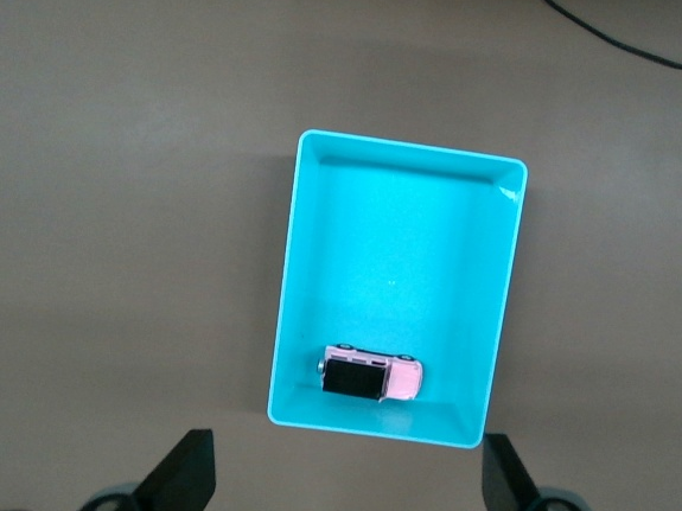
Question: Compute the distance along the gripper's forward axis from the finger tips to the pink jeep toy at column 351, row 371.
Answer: ~0.376m

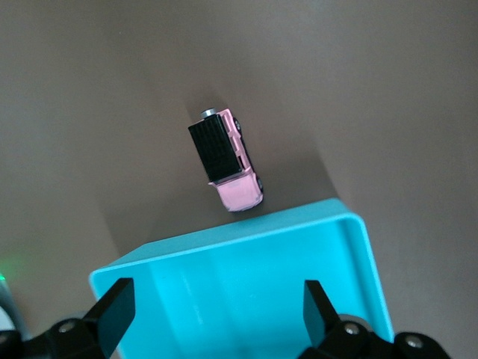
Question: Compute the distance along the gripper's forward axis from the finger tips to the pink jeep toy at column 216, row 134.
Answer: ~0.183m

